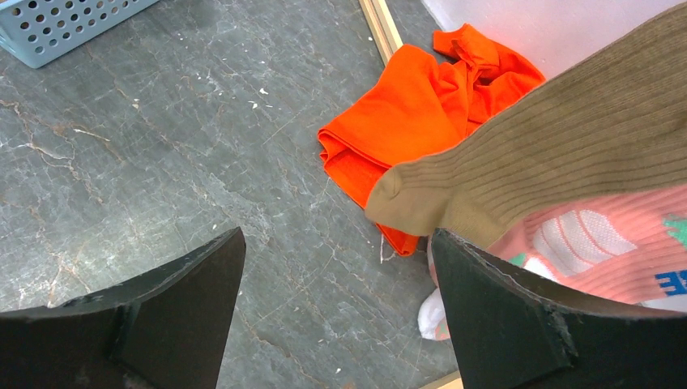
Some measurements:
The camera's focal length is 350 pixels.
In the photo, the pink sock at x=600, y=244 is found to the right of the gripper.
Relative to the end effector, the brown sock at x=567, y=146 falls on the right.
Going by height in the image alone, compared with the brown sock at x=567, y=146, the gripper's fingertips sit lower.
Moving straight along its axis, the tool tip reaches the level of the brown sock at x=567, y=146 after 5.3 centimetres.
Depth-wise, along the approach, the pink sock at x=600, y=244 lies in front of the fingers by 2.9 centimetres.
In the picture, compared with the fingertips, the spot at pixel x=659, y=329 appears lower.
